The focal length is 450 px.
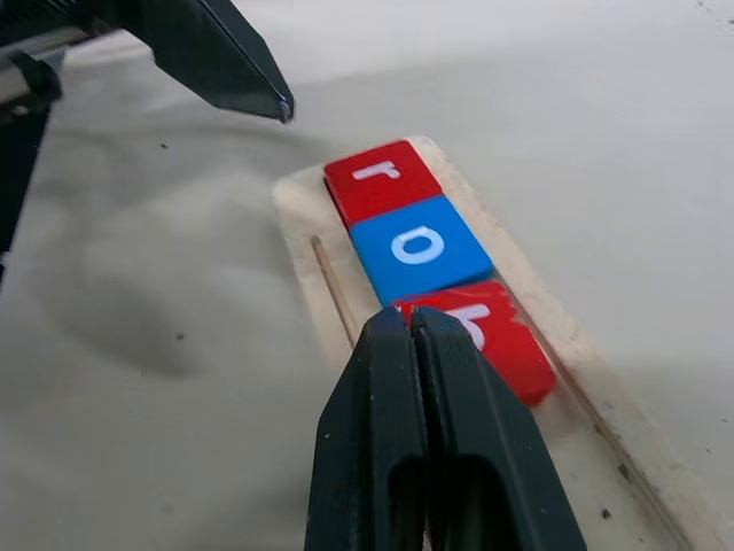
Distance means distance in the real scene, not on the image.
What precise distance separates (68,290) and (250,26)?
0.316ft

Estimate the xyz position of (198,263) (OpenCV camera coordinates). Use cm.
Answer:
(-5.0, -0.4, 14.0)

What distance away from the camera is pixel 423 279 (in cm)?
11.2

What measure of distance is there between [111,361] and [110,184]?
81 mm

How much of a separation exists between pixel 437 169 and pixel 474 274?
0.145ft

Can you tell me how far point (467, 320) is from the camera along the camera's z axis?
102mm

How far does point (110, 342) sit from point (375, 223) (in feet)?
0.265

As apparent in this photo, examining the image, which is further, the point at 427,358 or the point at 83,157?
the point at 83,157

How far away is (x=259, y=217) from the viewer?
0.488ft

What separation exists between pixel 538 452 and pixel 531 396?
0.031m

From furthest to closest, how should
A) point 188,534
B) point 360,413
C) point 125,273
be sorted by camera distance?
point 125,273
point 188,534
point 360,413

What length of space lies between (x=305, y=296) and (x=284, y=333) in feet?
0.038

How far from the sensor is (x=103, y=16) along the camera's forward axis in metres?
0.123

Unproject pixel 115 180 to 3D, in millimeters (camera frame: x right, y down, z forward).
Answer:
(-94, -36, 172)

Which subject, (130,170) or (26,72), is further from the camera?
(130,170)

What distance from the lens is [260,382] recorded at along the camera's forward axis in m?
0.111

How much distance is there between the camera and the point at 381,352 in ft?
0.242

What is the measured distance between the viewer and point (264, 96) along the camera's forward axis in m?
0.109

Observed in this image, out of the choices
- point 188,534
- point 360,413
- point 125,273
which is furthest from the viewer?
point 125,273

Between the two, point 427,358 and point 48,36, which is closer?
point 427,358

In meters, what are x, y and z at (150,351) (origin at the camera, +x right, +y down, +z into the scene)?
(-0.057, 0.021, 0.122)

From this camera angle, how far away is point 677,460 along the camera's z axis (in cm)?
8.7

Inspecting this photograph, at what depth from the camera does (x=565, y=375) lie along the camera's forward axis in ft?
0.331
